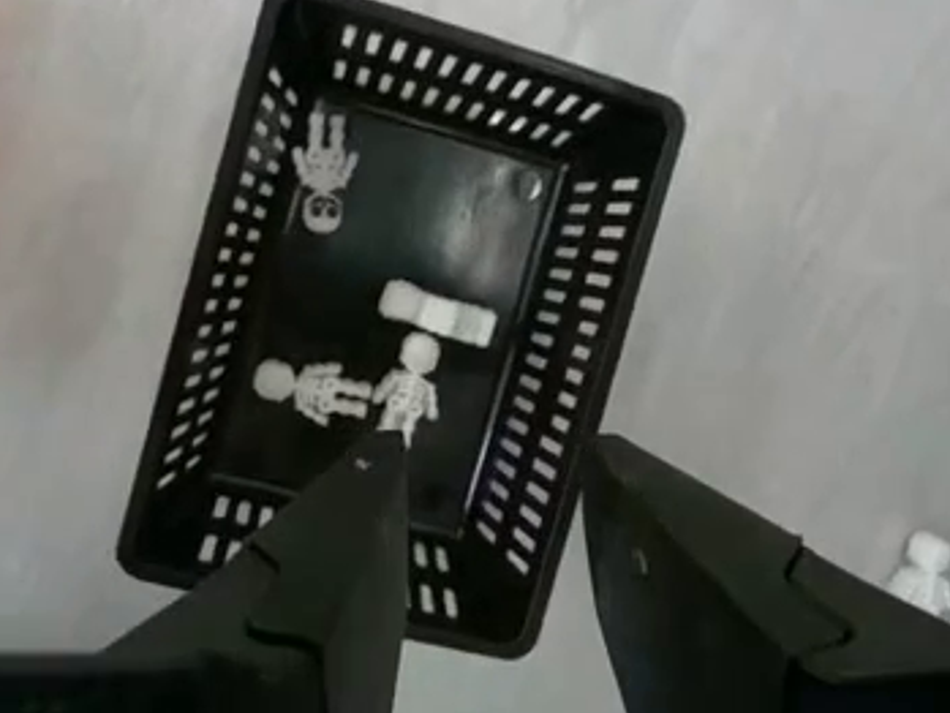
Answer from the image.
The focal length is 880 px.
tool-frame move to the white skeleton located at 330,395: 3.7 centimetres left, 5.7 centimetres down, 14.4 centimetres forward
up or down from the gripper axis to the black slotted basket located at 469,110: up
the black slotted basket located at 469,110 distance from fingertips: 17.1 centimetres
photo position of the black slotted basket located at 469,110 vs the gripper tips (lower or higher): higher
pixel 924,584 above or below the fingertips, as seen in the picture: below
